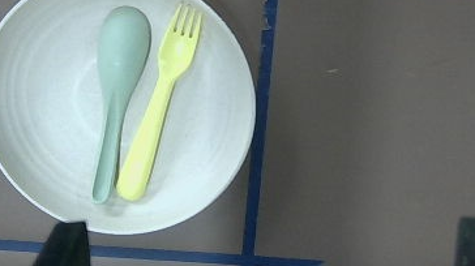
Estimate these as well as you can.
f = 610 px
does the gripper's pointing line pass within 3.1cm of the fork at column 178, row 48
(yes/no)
No.
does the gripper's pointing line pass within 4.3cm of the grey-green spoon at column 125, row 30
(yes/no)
No.
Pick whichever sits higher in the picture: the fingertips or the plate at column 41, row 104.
The plate at column 41, row 104.
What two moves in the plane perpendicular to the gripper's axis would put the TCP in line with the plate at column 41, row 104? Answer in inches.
Left by 6.3in; down by 1.5in.
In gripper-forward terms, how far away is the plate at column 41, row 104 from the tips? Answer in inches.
11.8in.
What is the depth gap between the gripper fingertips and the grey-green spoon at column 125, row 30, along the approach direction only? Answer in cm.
28.8cm.
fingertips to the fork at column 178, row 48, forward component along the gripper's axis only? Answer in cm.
29.2cm.
